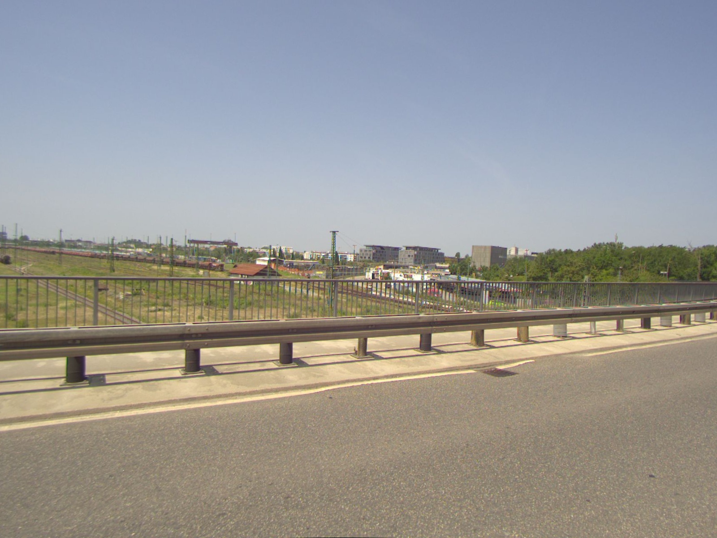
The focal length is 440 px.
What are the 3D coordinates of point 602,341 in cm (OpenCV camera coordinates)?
(521, 149, 963)

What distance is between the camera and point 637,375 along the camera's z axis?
683cm

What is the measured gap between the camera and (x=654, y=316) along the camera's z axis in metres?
14.2

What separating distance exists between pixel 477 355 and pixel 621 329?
578 cm

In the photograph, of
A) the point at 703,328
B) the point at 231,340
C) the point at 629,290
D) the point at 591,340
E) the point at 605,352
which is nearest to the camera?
the point at 231,340

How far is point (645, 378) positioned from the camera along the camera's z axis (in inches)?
262

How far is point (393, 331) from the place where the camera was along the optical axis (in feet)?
23.3

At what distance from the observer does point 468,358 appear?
7.39m

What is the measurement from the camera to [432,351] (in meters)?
7.63

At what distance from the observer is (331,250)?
77.6 m

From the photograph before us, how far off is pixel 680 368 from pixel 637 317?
552cm

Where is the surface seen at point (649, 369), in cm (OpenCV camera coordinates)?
(467, 156, 725)

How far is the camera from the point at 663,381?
657 centimetres

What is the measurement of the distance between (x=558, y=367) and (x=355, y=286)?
15.1 feet

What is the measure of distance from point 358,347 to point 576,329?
6320mm

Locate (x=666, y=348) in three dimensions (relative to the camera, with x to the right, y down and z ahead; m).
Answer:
(6.42, 1.59, 9.43)

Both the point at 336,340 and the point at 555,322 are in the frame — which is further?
the point at 555,322

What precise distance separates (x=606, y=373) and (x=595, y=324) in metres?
5.57

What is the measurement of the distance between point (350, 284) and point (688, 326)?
32.6 ft

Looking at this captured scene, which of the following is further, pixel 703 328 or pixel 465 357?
pixel 703 328

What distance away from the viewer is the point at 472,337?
27.8 feet

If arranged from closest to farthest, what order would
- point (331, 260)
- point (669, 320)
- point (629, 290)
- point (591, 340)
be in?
point (591, 340) → point (669, 320) → point (629, 290) → point (331, 260)

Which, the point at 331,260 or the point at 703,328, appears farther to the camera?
the point at 331,260
